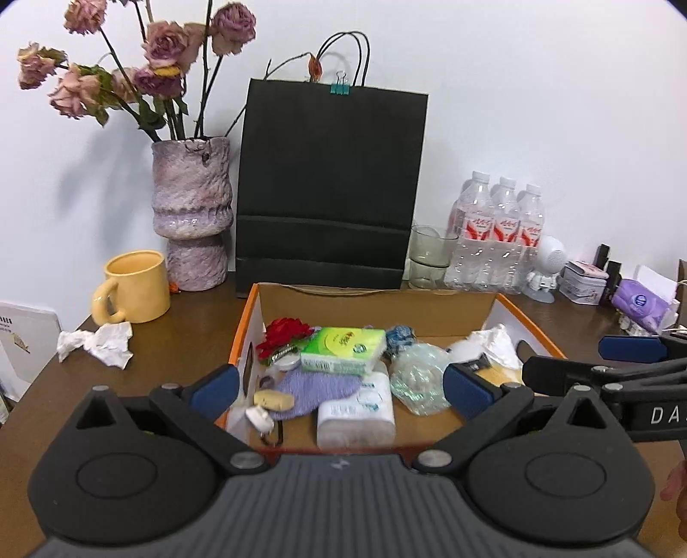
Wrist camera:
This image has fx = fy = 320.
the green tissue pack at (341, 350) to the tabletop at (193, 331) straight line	9.0 in
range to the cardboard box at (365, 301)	15.4 in
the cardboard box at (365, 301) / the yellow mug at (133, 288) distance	12.0 in
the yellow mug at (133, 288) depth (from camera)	14.2 in
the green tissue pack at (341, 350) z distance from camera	10.6 in
